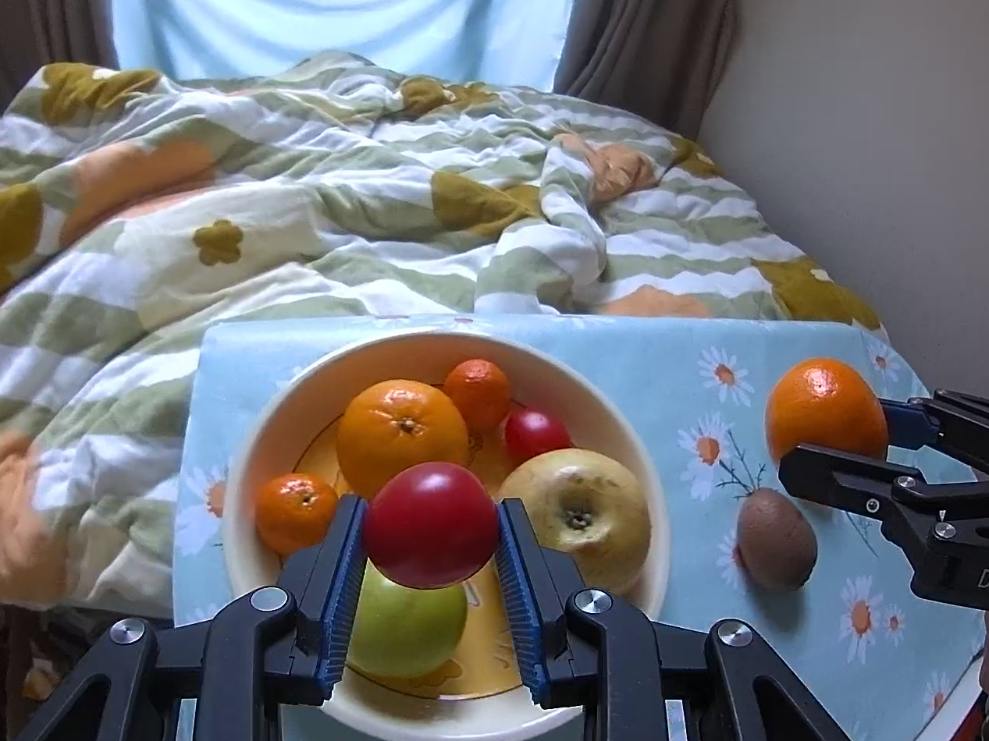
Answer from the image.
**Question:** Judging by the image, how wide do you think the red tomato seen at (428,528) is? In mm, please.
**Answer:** Maybe 31 millimetres.

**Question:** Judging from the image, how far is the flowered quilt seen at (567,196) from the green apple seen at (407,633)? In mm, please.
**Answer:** I get 667 millimetres.

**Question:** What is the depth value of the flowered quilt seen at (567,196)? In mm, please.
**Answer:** Looks like 663 millimetres.

